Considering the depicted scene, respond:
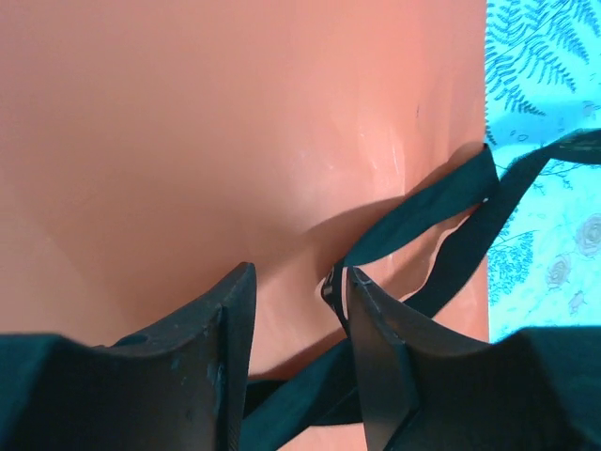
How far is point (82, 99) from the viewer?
0.145 metres

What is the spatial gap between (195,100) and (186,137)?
0.017 m

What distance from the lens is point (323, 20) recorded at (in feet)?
0.552

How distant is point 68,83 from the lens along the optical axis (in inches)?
5.62

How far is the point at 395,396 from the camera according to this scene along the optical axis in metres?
0.073

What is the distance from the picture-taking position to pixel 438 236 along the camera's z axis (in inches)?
8.16

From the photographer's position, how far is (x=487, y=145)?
0.212 meters

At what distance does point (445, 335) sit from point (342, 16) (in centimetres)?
15.3

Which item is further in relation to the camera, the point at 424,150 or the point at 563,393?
the point at 424,150

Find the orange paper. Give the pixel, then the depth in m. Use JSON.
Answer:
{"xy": [188, 140], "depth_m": 0.160}

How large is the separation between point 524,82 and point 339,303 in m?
0.182

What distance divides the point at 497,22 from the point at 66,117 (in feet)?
0.766

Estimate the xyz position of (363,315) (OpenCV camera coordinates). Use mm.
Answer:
(20, 26, 108)

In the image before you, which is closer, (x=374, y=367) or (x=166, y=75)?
(x=374, y=367)

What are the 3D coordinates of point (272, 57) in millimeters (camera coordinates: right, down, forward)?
(-11, -76, 165)

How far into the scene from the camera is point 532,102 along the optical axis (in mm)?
234

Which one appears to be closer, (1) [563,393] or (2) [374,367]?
(1) [563,393]

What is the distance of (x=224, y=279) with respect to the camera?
12.9cm
